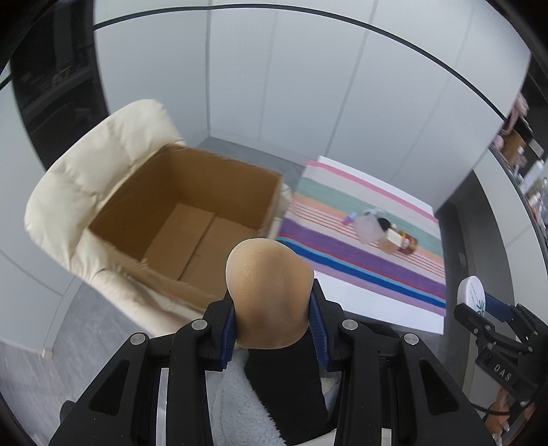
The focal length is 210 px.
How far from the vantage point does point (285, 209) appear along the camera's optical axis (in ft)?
1.92

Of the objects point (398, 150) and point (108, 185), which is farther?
point (398, 150)

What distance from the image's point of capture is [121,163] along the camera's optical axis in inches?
16.99

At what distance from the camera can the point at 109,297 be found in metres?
0.32

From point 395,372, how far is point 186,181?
1.812 feet

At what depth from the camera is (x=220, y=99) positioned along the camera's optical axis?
1.19 meters

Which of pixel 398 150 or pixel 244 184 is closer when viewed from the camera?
pixel 244 184

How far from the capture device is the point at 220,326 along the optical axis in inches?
3.11

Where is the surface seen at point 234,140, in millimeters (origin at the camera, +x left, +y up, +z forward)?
(284, 667, 1423)

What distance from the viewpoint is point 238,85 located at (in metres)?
1.07

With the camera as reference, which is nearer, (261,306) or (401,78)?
(261,306)

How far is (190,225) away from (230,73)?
1.05 metres

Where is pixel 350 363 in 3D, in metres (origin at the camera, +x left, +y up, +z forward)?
(-0.027, -0.046, 0.060)

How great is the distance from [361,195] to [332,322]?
0.67 metres

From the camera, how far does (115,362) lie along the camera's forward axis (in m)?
0.05

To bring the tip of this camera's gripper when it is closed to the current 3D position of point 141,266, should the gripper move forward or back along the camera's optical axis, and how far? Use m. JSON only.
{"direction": "forward", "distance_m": 0.126}

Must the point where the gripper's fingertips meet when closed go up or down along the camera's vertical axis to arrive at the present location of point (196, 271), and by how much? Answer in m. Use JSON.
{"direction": "down", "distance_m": 0.062}

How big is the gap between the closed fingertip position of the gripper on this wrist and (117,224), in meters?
0.39

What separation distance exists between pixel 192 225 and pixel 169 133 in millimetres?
279

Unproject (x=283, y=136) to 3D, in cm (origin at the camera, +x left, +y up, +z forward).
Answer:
(-6.5, 61.1, 126.7)

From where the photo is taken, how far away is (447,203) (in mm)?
1527

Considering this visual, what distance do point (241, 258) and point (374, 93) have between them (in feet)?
3.77

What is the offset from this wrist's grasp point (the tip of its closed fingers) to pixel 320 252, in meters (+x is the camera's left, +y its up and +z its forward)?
(-0.120, -0.017, 0.394)

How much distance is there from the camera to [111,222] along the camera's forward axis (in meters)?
0.33

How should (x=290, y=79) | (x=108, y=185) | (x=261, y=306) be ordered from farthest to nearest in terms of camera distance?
(x=290, y=79) > (x=108, y=185) > (x=261, y=306)

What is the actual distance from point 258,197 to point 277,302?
0.39 meters

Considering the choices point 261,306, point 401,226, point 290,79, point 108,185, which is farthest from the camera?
point 290,79
